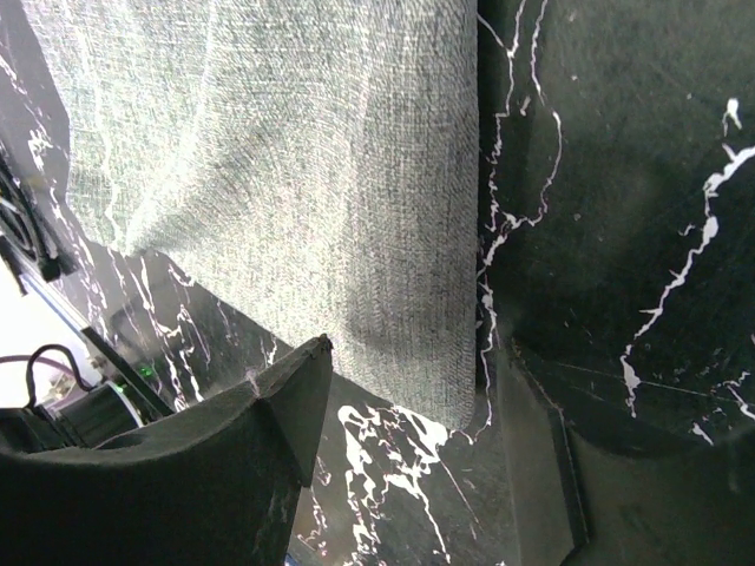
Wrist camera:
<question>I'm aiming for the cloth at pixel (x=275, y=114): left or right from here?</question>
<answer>left</answer>
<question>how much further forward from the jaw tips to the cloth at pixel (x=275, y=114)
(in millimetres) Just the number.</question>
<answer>56</answer>
